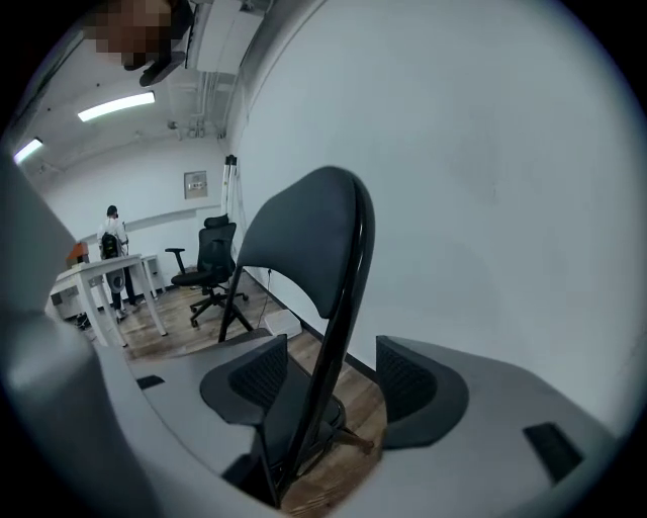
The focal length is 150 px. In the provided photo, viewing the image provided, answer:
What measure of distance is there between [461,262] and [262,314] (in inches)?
57.57

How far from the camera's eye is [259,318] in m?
1.25

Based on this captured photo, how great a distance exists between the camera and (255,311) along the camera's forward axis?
1371 millimetres

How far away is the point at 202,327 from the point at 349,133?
1.70m

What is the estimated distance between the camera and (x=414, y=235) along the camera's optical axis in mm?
391

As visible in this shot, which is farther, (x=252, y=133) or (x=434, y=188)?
(x=252, y=133)

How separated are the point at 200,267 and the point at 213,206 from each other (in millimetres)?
1706

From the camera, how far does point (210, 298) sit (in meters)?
1.33

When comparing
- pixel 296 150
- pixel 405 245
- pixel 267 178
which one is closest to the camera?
pixel 405 245

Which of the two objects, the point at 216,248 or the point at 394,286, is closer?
the point at 394,286

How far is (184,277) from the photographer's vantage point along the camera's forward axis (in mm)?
1102

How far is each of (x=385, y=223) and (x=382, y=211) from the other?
36 mm

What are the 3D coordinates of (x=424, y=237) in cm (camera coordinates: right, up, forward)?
(26.2, 5.9, 37.2)

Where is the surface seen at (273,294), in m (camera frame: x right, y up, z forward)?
(-0.559, -0.375, 1.542)

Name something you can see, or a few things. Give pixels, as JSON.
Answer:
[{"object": "backrest", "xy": [303, 233]}]

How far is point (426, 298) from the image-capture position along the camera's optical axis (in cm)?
39.9

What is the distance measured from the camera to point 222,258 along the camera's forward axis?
1.47 meters

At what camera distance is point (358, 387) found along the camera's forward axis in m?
0.61
